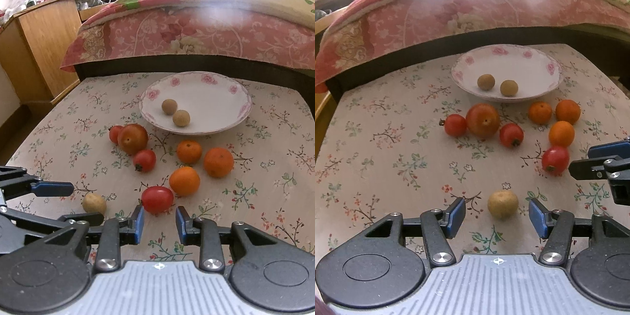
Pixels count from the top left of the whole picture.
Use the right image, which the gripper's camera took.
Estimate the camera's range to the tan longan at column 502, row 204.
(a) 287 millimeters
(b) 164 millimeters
b
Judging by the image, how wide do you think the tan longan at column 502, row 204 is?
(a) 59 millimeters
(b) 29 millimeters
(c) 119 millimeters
b
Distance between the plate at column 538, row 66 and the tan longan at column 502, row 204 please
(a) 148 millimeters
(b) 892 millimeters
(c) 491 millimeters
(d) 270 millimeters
d
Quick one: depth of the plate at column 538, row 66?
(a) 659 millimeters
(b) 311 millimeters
b
